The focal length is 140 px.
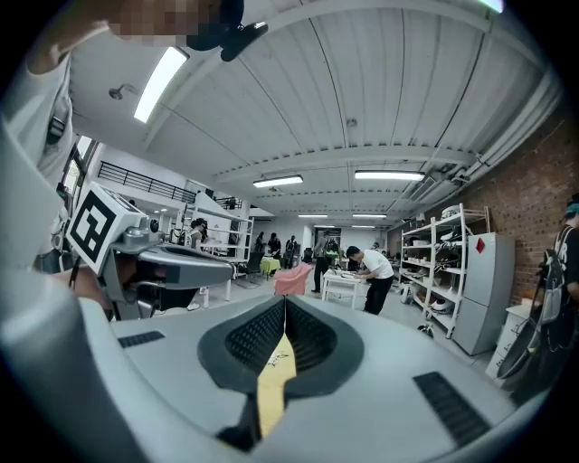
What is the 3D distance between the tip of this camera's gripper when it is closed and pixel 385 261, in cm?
237.6

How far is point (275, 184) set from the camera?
2877mm

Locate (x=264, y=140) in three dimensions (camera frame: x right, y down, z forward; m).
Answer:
(-0.412, -1.473, 2.036)

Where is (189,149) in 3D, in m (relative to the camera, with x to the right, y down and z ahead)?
(-2.034, -1.614, 2.190)

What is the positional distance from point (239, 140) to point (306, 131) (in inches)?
45.24

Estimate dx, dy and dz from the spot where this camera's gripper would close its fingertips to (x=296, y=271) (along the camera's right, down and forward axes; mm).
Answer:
(152, 849, 2677)

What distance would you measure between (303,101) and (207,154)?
2195mm

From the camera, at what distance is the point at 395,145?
5.270 ft

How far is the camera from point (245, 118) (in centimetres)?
154.7

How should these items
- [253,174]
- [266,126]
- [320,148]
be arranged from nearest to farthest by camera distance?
[266,126] → [320,148] → [253,174]

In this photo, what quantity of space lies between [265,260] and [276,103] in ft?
12.579

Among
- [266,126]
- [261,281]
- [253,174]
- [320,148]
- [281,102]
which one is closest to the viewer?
[281,102]

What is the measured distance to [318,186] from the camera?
3660mm

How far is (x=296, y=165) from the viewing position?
7.773 ft

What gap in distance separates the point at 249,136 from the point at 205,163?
5.106 feet

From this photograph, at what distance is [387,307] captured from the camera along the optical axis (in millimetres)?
2391

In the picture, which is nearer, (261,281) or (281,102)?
(281,102)

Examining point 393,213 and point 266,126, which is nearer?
point 266,126

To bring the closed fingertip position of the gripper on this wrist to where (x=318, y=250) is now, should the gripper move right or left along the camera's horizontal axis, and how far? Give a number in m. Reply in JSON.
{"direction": "right", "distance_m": 0.756}

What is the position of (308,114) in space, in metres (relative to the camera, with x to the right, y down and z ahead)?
(0.251, -1.468, 1.444)

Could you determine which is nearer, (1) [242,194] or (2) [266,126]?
(2) [266,126]

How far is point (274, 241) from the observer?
4619 mm

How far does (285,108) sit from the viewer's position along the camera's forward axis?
4.521 feet

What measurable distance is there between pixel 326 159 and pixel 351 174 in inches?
38.70

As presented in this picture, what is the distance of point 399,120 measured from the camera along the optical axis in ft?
3.850

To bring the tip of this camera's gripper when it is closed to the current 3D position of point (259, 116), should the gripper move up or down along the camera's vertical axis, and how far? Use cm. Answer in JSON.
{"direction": "up", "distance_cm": 157.8}

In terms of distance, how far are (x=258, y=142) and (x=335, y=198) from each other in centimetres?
275.1
